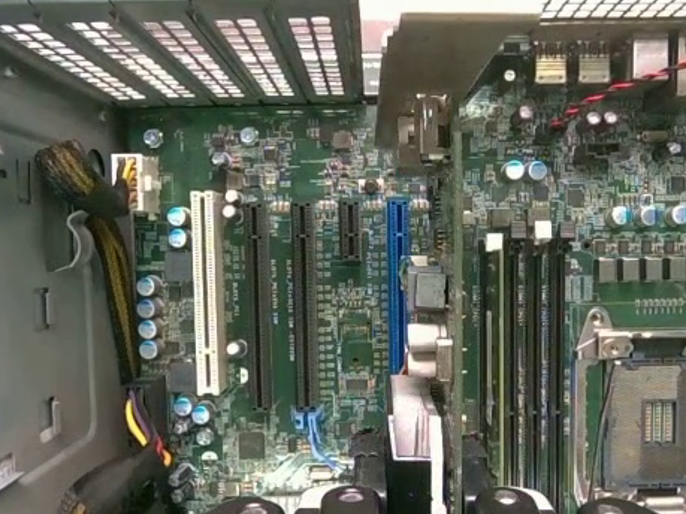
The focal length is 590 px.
[request] Please report the distance between the lens and the bare CPU socket at (x=653, y=416).
[reply] 25.0 centimetres
[request] I'd like to know the distance between point (x=558, y=472) and point (x=271, y=197).
[reply] 17.6 centimetres
[request] How far away does point (x=583, y=175) sit from the point where this was shot?
[reply] 25.2 centimetres
[request] how far the bare CPU socket at (x=653, y=416) from point (x=586, y=183)
[reply] 10.8 centimetres
[request] Estimate depth: point (x=586, y=183).
[reply] 25.2 centimetres
[request] closer one? point (x=335, y=502) / point (x=271, y=197)
[reply] point (x=335, y=502)
[request] Range to point (x=558, y=472)?
[reply] 25.2 centimetres
[request] Guess how far point (x=679, y=139) is from the lens.
[reply] 25.0 centimetres
